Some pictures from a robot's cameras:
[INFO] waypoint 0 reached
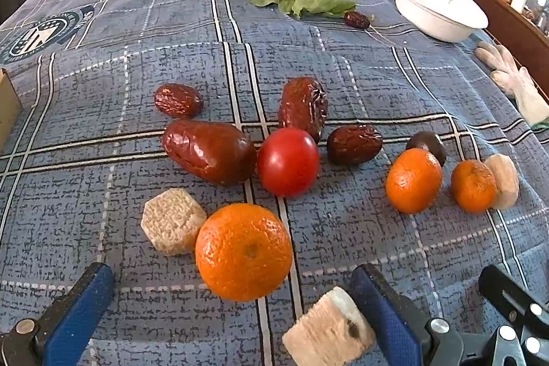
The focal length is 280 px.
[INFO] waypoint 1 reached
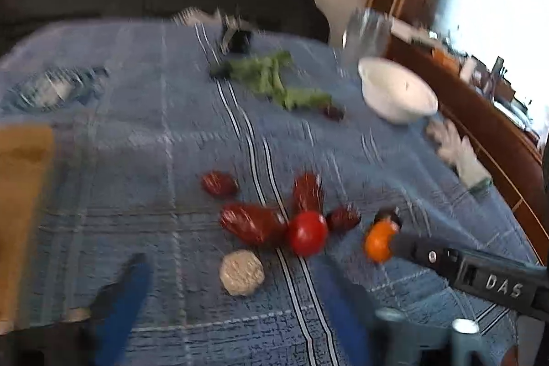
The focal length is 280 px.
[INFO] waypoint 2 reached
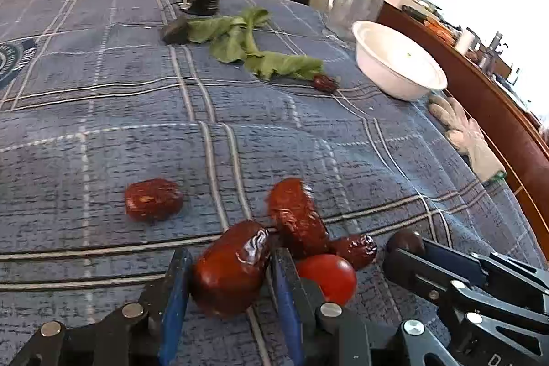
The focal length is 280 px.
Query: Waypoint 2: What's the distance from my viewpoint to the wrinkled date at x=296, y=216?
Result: That's 5 inches.
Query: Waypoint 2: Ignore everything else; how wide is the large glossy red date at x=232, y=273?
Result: I'd estimate 1 inch.
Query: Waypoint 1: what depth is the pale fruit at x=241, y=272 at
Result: The camera is 6 inches from the pale fruit at x=241, y=272.
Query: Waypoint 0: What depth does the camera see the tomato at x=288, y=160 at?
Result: Estimated at 5 inches.
